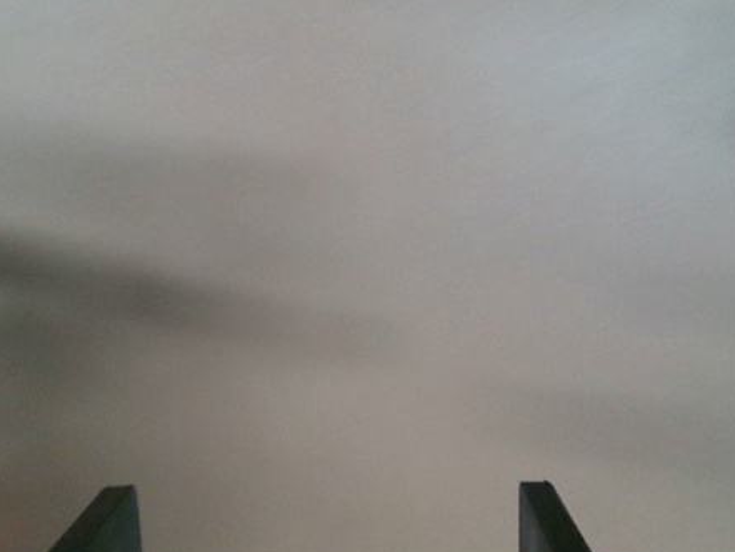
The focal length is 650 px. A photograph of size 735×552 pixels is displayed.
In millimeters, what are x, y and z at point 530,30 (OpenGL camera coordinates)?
(85, 127, -329)

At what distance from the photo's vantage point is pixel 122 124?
13.37 inches

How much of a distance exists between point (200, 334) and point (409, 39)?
19.8 centimetres

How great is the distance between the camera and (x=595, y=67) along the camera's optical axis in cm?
33.3

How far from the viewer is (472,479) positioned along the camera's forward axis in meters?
0.389

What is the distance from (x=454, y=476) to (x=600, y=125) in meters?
0.218

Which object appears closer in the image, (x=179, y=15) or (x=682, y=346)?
(x=179, y=15)

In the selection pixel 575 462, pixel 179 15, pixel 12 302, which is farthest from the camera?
pixel 575 462

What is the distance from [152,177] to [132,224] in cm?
2.8

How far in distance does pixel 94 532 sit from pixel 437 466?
284mm

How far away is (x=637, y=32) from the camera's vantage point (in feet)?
1.079

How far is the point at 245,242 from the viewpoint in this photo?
0.355 meters

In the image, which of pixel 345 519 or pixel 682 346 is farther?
pixel 345 519

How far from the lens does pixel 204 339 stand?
1.208 ft

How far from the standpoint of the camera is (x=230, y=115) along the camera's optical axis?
33.9 cm

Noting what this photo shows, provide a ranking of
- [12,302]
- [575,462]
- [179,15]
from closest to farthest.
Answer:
[179,15], [12,302], [575,462]

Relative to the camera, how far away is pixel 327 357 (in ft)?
1.217

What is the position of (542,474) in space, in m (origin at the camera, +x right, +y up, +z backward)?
(0.105, -0.119, -0.388)

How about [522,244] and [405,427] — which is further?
[405,427]

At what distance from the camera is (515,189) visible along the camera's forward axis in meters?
0.348

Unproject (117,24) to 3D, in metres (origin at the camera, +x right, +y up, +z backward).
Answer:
(-0.129, 0.130, -0.328)

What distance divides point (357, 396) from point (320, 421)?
0.088 ft

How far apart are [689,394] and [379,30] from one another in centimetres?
27.2
